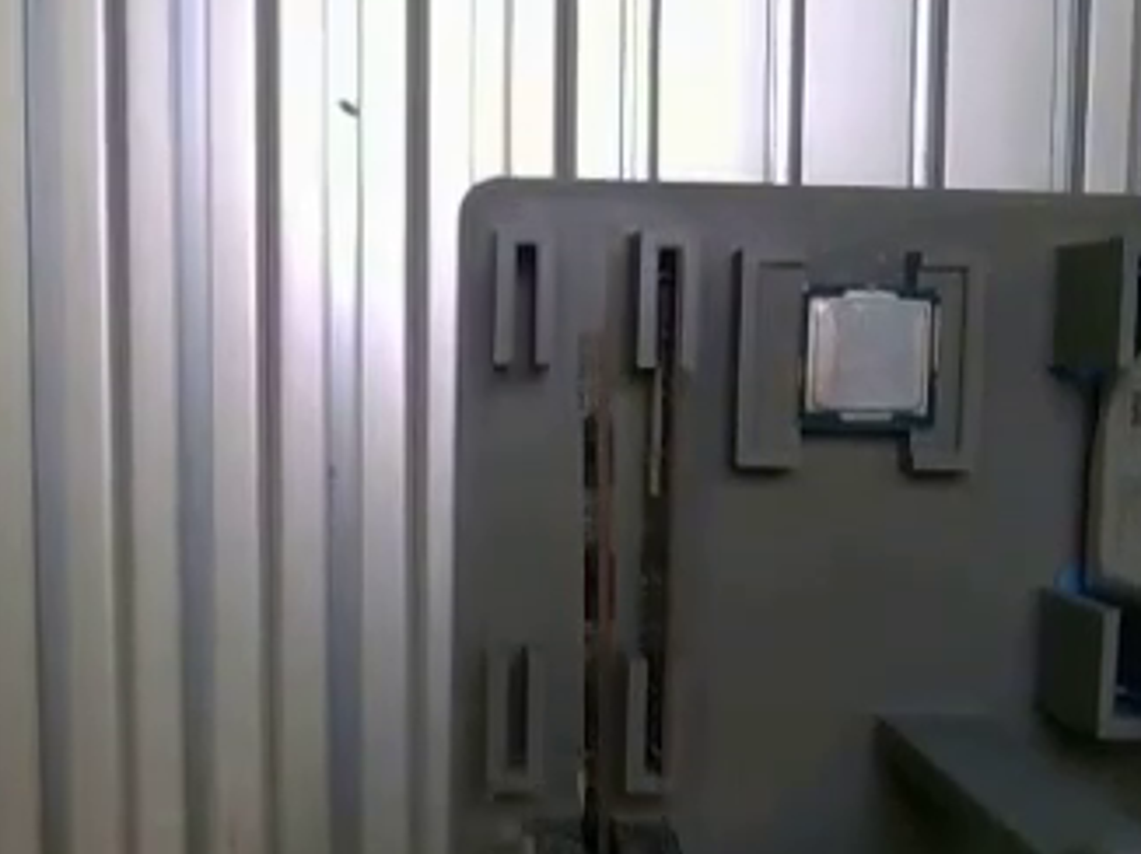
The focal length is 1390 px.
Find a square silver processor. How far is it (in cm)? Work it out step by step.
Pixel: (869, 337)
Edges: (871, 292), (871, 421)
Apparent size = 421 - 292 = 129 px
Actual size ~ 3.3 cm
Depth = focal length * actual size / apparent size = 1390 * 3.3 / 129 = 35.6 cm
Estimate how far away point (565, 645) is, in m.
0.368
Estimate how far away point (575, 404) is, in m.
0.369
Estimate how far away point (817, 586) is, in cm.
37.3
